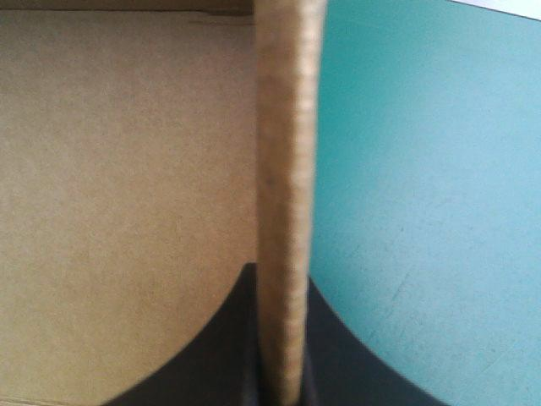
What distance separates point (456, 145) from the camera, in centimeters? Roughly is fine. 39 cm or so.
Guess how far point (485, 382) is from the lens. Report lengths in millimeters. Close to 316 mm.
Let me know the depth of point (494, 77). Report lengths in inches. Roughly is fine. 16 in, roughly.
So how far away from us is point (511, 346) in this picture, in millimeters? I'd estimate 321 mm.
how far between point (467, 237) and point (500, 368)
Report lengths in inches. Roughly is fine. Roughly 4 in.
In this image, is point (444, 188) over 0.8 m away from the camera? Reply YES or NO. NO
